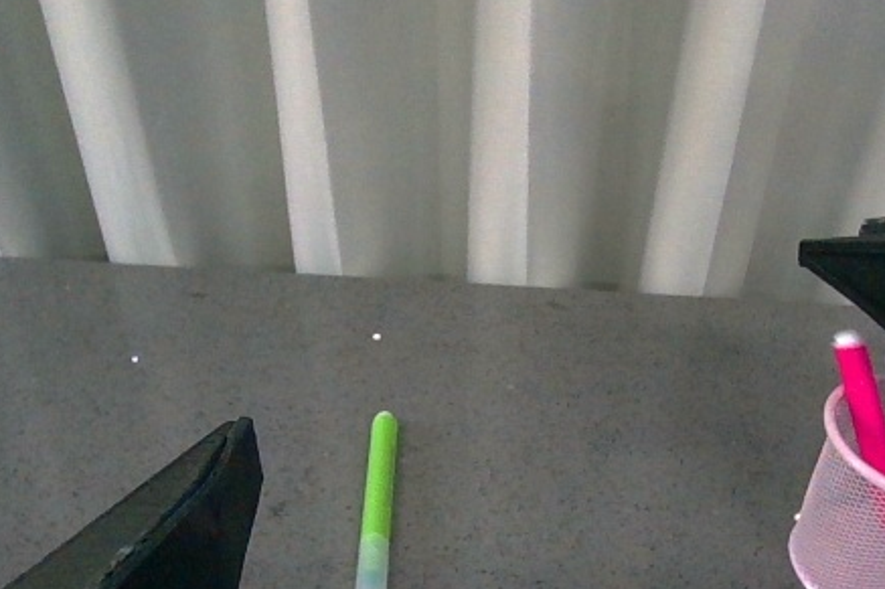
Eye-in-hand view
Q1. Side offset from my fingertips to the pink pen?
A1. About 5.9 inches to the right, I think.

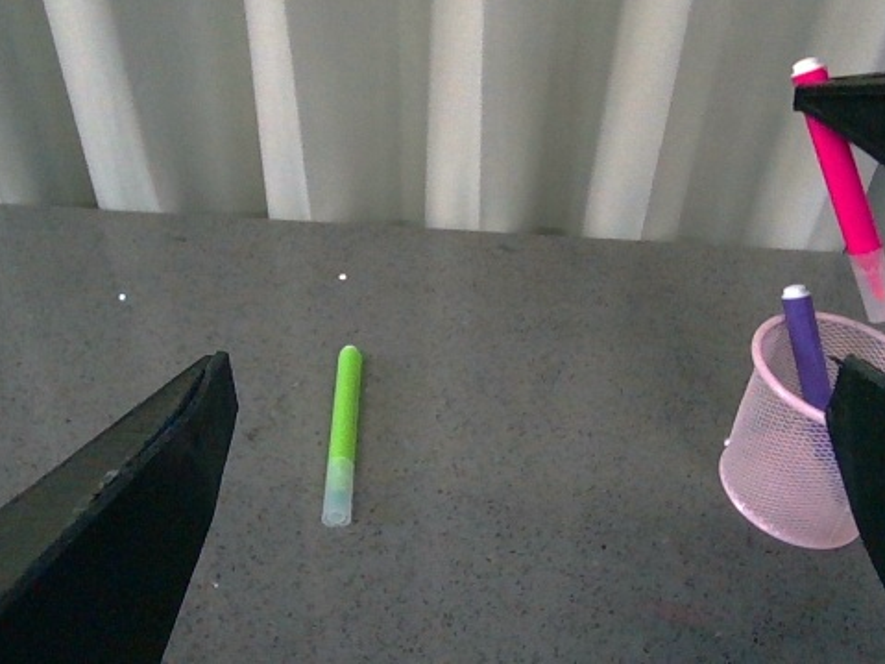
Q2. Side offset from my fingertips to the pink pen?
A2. About 6.6 inches to the right, I think.

